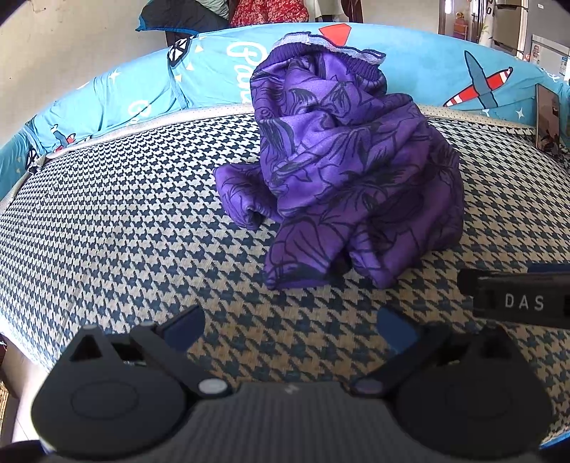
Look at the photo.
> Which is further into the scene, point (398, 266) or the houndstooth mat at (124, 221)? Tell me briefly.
The houndstooth mat at (124, 221) is the more distant one.
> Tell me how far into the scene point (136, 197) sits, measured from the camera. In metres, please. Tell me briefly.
It's 0.365 m away.
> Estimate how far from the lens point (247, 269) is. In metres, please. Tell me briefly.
Estimated at 0.260 m.
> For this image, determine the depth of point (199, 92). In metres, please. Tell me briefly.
Looks like 0.477 m.
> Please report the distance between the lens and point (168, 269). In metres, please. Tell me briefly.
Roughly 0.270 m from the viewpoint.
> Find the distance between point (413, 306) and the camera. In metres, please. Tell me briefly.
Roughly 0.211 m from the viewpoint.
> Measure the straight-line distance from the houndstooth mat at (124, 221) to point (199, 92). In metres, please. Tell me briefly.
Roughly 0.328 m.
